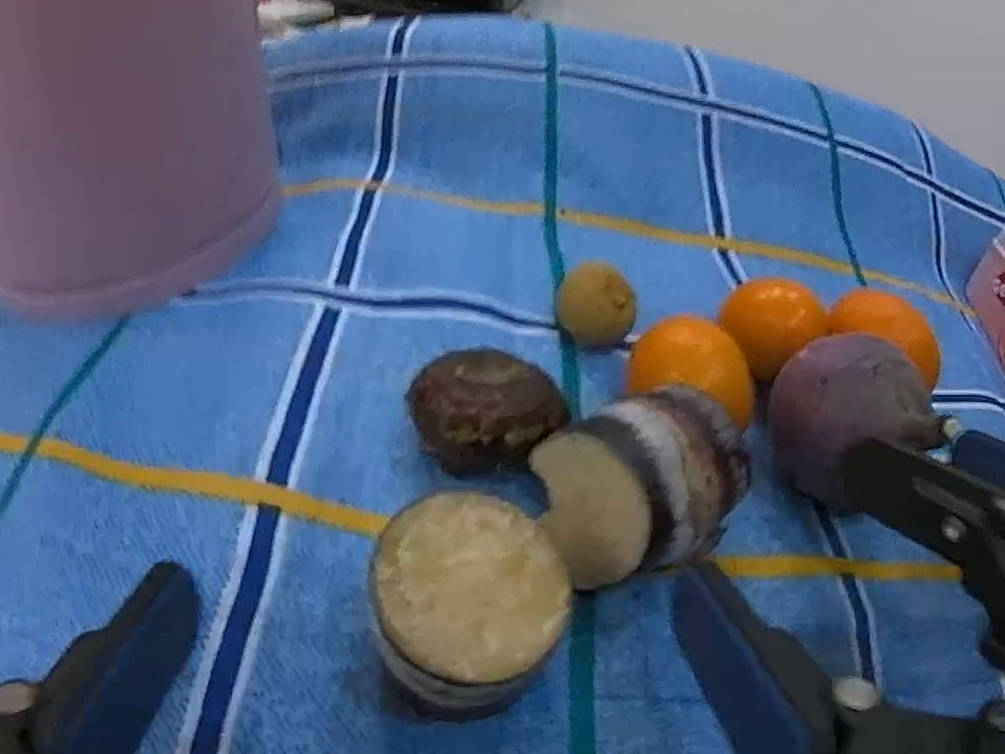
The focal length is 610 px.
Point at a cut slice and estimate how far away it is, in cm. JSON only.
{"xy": [473, 605], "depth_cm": 9.9}
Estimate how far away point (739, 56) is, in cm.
110.7
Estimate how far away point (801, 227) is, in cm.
24.5
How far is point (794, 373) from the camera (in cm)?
14.5
